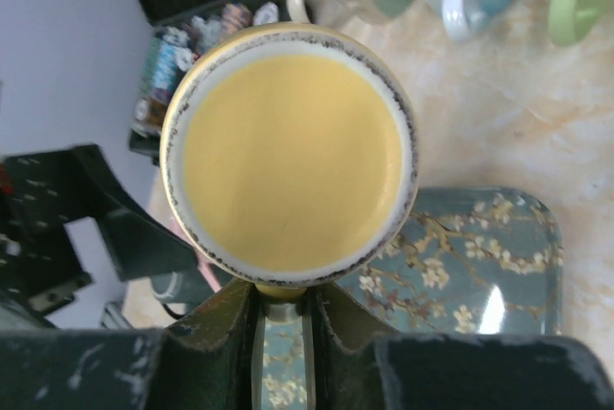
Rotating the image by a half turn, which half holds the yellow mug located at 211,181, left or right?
Right.
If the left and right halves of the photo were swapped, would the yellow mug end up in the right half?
Yes.
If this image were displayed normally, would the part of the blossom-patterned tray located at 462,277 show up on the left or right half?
Right.
